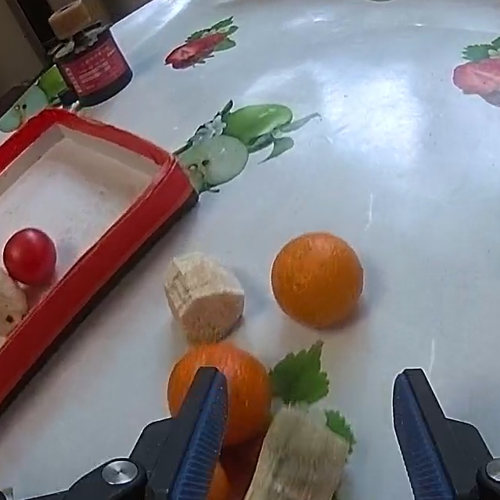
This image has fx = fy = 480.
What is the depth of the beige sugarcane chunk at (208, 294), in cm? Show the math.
True size: about 2.9 cm
Endpoints: (169, 306), (240, 286)
Size in the image = sqrt((240 - 169)^2 + (306 - 286)^2) = 74 px
Distance from the camera = focal length * true size / size in the image = 480 * 2.9 / 74 = 18.8 cm
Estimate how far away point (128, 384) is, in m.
0.19
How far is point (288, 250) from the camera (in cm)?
17.8
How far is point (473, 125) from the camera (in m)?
0.24
